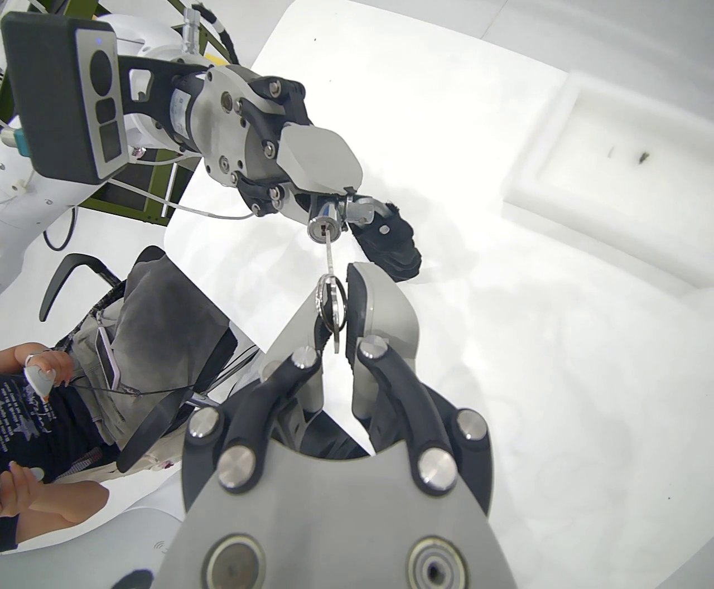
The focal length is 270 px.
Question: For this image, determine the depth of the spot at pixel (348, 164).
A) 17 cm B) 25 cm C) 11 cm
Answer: A

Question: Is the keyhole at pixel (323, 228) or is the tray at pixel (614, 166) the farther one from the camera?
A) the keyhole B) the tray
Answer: B

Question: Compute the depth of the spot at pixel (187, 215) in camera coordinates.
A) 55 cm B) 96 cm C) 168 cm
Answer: A

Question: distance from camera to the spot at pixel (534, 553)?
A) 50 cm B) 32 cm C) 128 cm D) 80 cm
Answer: B

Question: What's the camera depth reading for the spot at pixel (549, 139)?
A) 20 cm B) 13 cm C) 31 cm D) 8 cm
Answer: C

